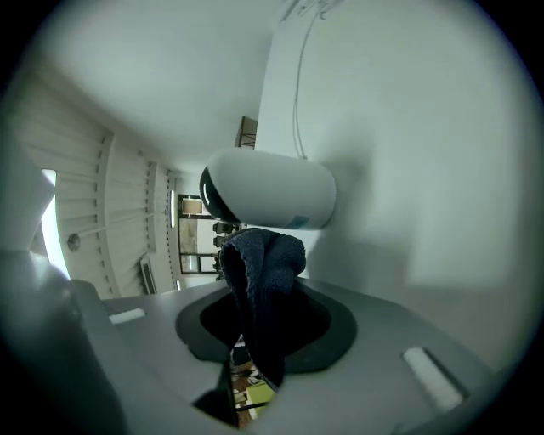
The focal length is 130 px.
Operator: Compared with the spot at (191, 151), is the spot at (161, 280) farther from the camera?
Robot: yes
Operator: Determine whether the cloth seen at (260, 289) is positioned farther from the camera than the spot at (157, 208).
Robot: no
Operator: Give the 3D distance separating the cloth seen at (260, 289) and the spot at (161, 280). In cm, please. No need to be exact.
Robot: 450
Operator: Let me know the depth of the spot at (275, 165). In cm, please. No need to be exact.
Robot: 9
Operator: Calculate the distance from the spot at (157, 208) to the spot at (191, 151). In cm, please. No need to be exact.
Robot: 203
